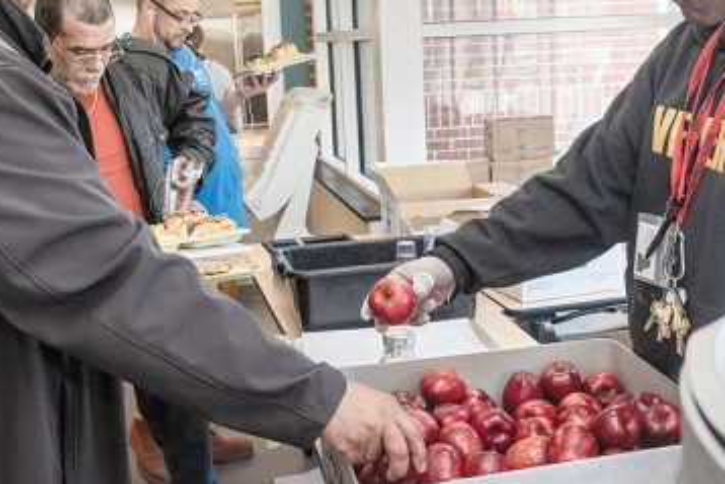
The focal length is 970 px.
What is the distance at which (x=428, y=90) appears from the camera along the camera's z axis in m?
4.35

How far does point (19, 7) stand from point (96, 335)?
56 cm

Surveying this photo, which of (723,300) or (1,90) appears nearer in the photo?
(1,90)

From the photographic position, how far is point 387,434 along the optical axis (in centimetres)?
124

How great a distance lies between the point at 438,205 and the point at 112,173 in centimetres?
103

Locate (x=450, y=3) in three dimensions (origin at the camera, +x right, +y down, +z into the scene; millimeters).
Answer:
(395, -1068, 4313)

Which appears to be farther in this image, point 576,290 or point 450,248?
point 576,290

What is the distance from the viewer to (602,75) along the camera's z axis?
176 inches

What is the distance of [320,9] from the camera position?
21.1ft

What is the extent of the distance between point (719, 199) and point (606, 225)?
1.16 ft

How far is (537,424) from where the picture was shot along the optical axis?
1.33 meters

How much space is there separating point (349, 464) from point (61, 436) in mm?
411

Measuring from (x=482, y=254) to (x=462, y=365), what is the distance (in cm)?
33

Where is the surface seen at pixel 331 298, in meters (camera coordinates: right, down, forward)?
(-0.07, 0.13, 2.30)

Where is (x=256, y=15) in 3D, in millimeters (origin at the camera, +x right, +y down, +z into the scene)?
(-738, -1581, 6756)

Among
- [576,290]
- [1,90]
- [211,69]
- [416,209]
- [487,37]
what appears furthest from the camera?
[211,69]

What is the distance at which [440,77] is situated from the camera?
4.37 m

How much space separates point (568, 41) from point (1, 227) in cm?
363

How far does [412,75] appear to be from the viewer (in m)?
4.27

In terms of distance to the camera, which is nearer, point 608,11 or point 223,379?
point 223,379

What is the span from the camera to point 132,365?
1.23m

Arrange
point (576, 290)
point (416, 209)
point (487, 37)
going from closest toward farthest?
point (576, 290) → point (416, 209) → point (487, 37)

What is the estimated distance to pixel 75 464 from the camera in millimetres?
1352
